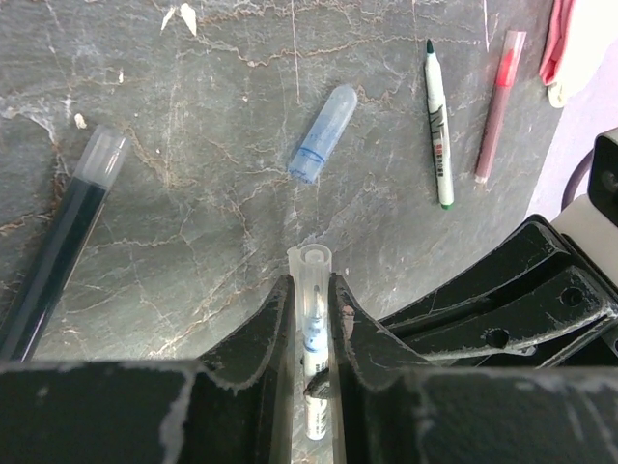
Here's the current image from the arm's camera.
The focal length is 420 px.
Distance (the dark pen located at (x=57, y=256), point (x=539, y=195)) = 65.0 cm.
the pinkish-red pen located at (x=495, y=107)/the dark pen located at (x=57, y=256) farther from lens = The pinkish-red pen.
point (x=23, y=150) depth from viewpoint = 9.9 cm.
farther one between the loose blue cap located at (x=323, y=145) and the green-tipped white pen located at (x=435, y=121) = The green-tipped white pen.
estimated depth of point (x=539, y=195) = 61.1 cm.
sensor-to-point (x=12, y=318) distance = 10.6 cm.
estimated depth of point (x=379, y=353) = 8.0 cm.
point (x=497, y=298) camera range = 18.2 cm.
